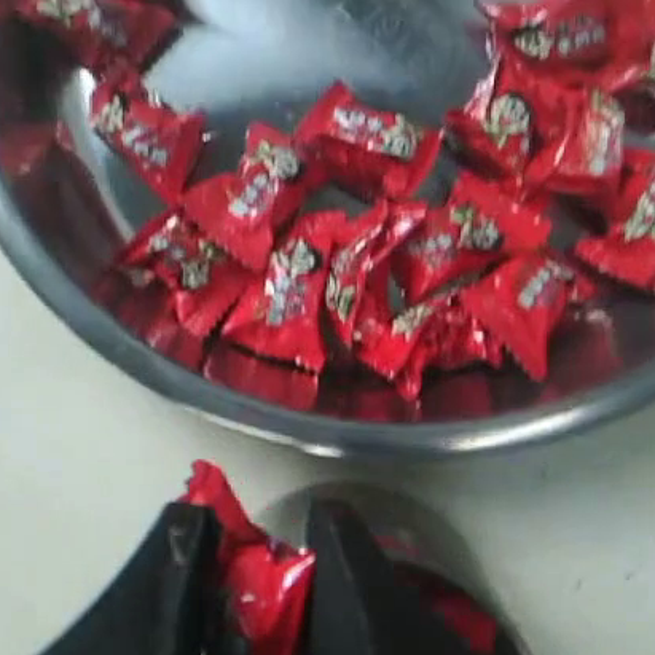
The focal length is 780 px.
<question>Which side of the image would the red candy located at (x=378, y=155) move toward on its way to the steel bowl located at (x=251, y=59), the left or the right?</question>
<answer>left</answer>
<question>Does the red candy exceed the width that fits between gripper fingers opened to 4 centimetres? Answer yes or no.</question>
<answer>No</answer>
